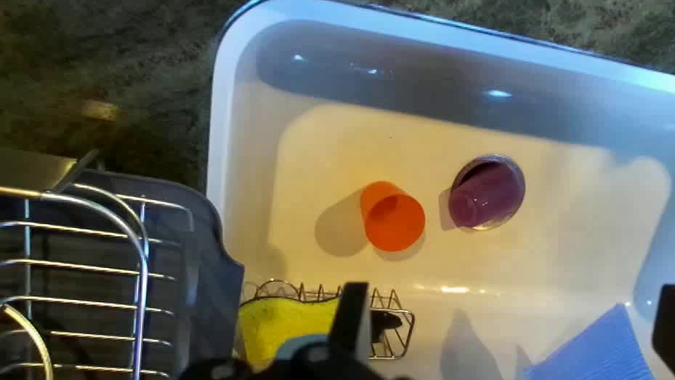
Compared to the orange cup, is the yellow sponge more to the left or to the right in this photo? left
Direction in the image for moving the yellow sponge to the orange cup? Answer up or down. up
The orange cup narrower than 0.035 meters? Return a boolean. false
